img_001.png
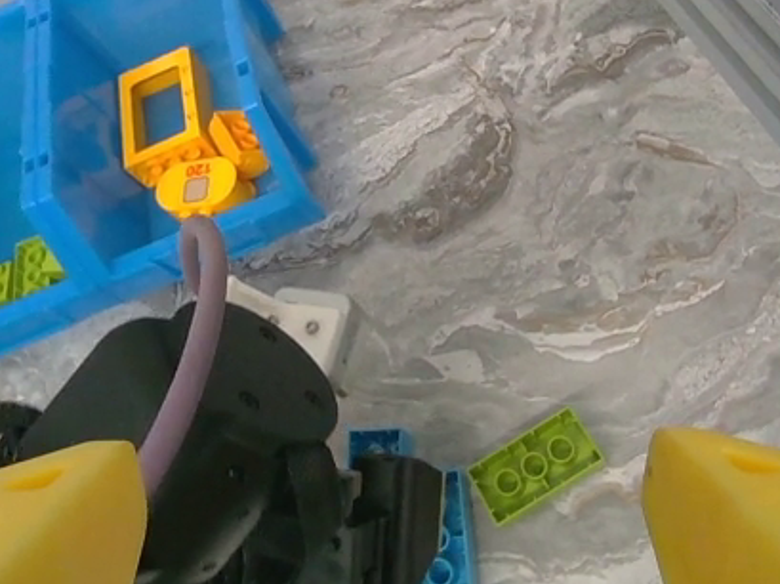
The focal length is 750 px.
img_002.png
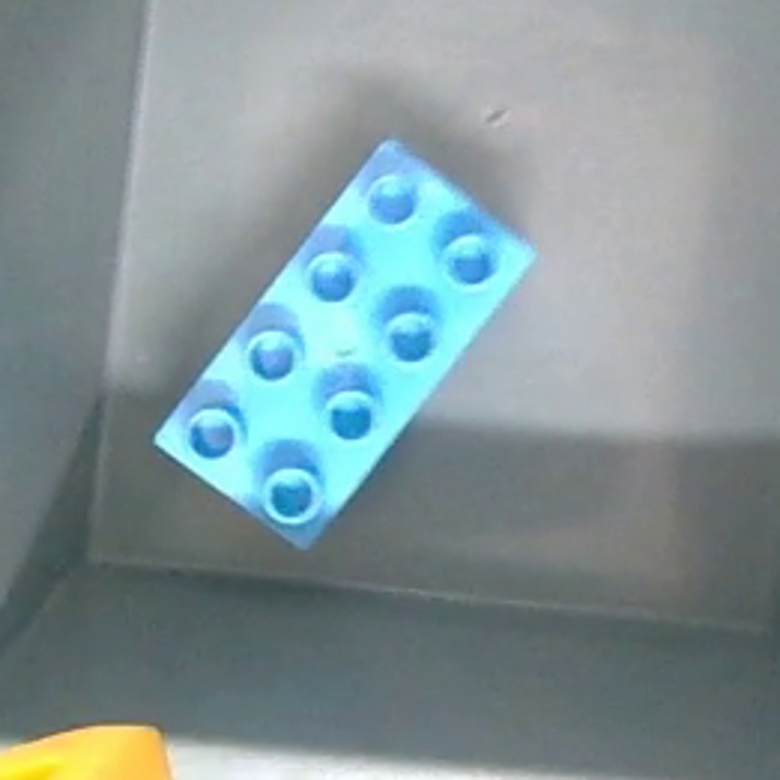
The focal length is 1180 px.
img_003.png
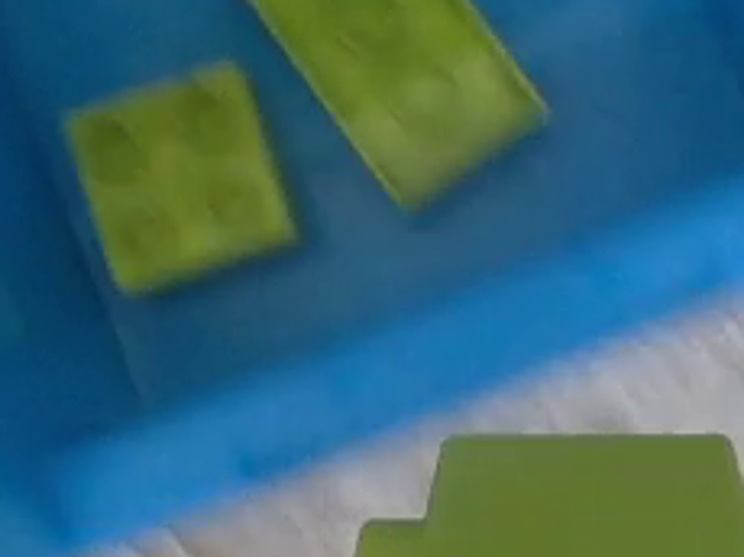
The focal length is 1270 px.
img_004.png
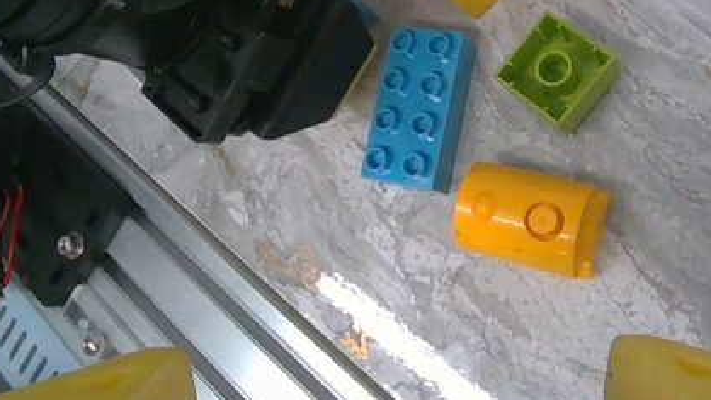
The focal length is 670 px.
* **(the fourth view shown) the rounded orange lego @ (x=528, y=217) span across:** 32 millimetres
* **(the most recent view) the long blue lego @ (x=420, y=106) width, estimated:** 35 millimetres
